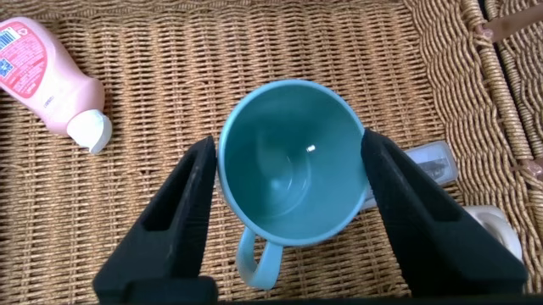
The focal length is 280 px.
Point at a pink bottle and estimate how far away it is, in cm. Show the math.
Position in the image: (47, 80)
Opposite edges: (30, 109), (73, 61)
Size in the image = √((73 - 30)² + (109 - 61)²) = 64 px
True size ≈ 4.7 cm
Depth = focal length · true size / size in the image = 280 · 4.7 / 64 = 20.6 cm
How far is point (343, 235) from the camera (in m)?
0.227
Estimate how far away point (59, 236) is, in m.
0.209
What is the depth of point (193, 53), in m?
0.250
